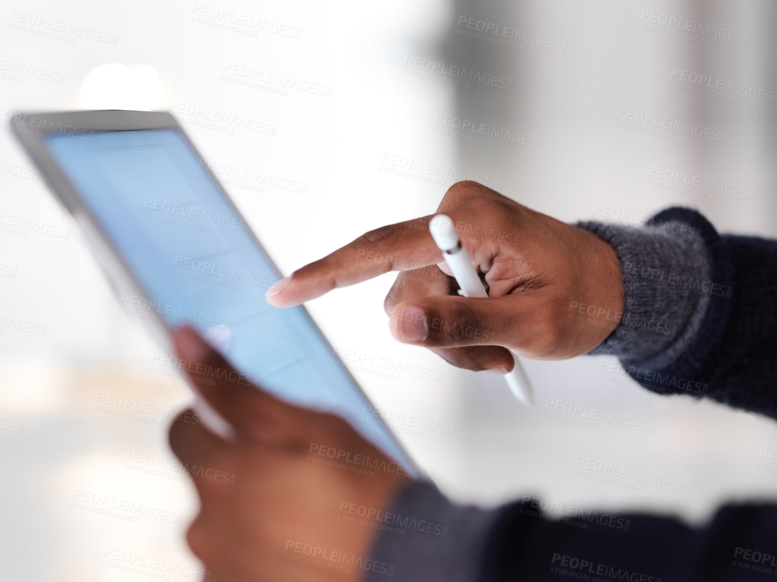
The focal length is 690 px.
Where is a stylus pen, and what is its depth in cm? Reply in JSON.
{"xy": [474, 289], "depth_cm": 32.2}
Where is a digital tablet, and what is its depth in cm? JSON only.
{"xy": [189, 253], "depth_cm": 33.7}
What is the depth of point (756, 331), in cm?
34.7
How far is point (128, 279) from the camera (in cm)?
30.9
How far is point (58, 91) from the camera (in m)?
0.448
